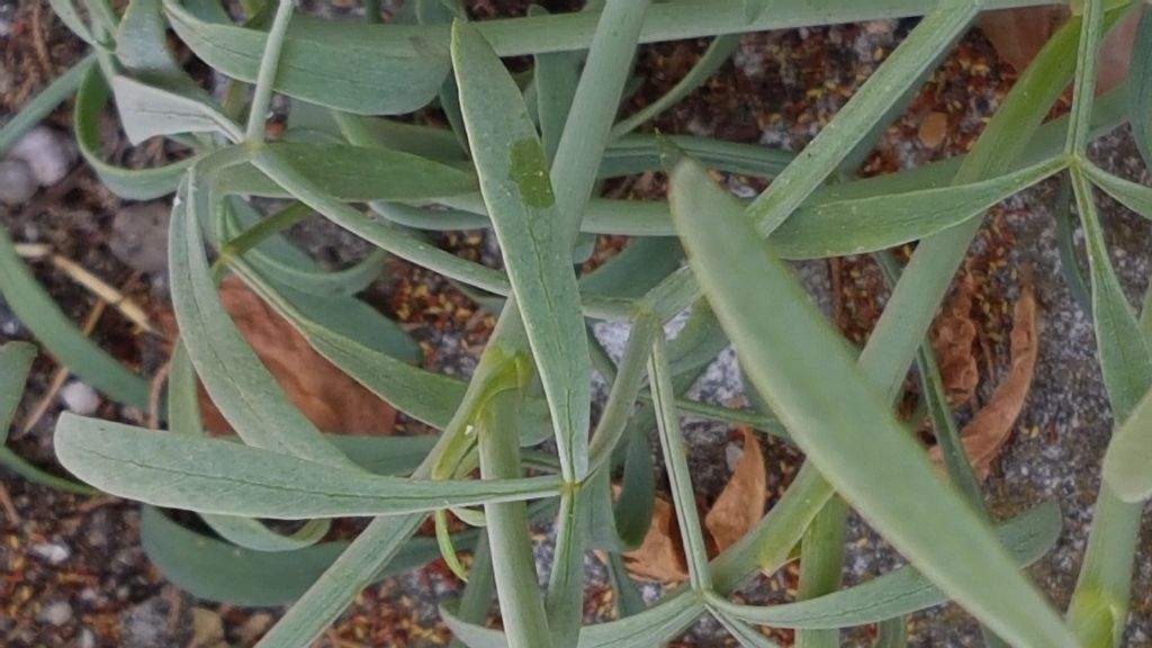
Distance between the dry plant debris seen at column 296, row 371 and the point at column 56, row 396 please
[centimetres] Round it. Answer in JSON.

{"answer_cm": 3}

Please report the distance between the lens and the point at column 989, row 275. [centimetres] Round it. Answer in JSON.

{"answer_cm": 23}

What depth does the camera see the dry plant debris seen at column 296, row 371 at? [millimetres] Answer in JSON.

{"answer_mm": 236}

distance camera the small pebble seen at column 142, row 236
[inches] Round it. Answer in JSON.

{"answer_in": 9}

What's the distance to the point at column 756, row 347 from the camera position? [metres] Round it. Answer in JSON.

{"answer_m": 0.12}

